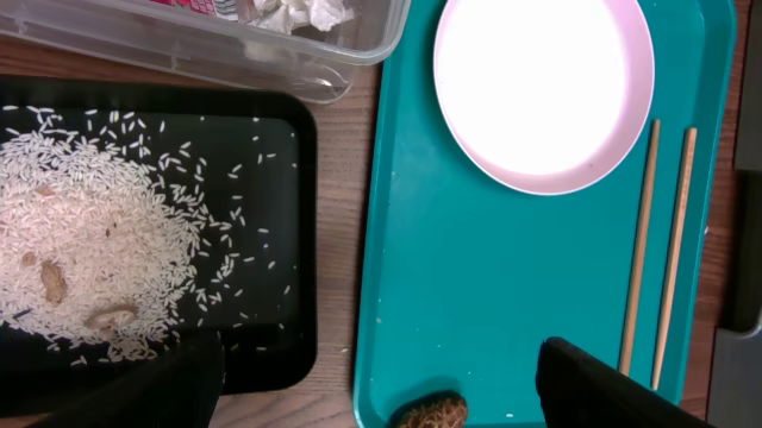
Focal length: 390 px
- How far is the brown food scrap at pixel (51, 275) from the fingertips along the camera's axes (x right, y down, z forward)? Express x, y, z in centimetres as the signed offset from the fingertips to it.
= (-20.5, 0.4, 14.3)
